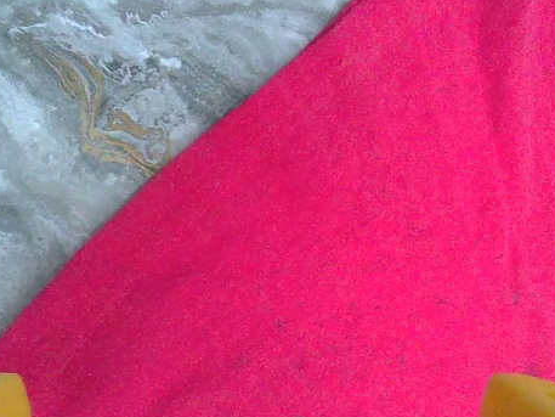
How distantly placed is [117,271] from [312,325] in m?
0.08

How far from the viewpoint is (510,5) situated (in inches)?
9.54

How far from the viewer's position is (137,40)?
0.521ft

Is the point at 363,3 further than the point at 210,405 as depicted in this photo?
Yes

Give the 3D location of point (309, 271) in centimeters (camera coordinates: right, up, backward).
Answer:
(1.2, -2.5, -18.7)

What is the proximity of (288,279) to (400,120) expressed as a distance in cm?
8.6

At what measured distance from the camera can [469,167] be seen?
0.759 ft

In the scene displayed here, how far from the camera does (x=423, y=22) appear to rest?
21.8cm

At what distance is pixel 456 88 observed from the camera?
22.7cm

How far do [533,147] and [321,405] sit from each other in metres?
0.17

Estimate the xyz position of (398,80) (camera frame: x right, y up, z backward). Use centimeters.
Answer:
(5.2, 5.5, -21.1)

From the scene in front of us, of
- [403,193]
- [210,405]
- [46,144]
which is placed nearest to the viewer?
[46,144]

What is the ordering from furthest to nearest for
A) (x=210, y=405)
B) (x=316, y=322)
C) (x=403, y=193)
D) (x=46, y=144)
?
1. (x=403, y=193)
2. (x=316, y=322)
3. (x=210, y=405)
4. (x=46, y=144)

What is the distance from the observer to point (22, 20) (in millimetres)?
142

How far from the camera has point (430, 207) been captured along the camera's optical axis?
0.22 m

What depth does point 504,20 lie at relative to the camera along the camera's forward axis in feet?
0.79

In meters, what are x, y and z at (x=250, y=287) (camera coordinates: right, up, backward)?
(-0.010, -0.029, -0.175)

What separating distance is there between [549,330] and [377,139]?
0.15 meters

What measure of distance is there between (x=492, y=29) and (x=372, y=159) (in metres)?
0.10

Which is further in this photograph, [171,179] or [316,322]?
[316,322]

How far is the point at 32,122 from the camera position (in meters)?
0.14

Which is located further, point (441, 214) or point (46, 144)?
point (441, 214)
